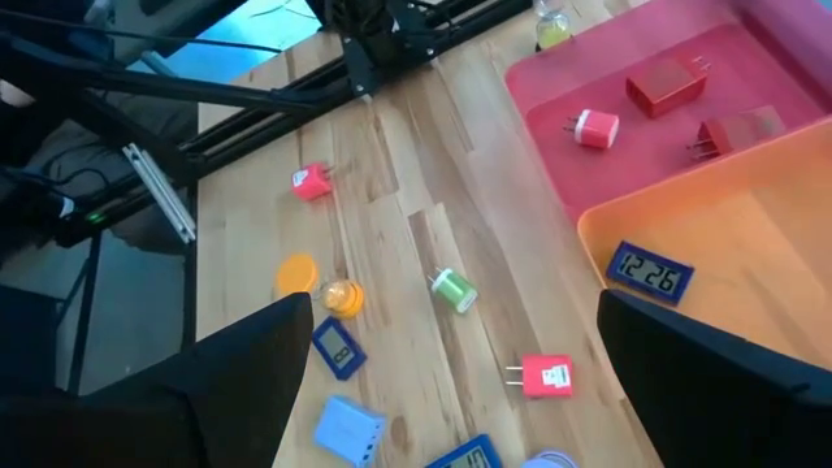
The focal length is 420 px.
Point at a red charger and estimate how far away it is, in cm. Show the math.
Pixel: (546, 378)
Edge pixels: (538, 355), (538, 397)
Span in pixels = 397 − 355 = 42 px
Real span ≈ 3.3 cm
Distance = focal length × real span ÷ span in pixels = 420 × 3.3 ÷ 42 = 33.0 cm
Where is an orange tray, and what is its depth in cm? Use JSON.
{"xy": [780, 247], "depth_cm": 34.5}
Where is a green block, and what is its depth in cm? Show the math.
Pixel: (451, 289)
Edge pixels: (437, 274), (471, 304)
Span in pixels = √((471 − 437)² + (304 − 274)²) = 45 px
Real span ≈ 4.4 cm
Distance = focal length × real span ÷ span in pixels = 420 × 4.4 ÷ 45 = 41.1 cm
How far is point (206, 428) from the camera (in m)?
0.06
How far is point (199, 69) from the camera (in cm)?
79.9
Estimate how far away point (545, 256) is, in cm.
41.6
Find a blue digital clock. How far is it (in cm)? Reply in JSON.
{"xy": [649, 272], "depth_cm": 36.2}
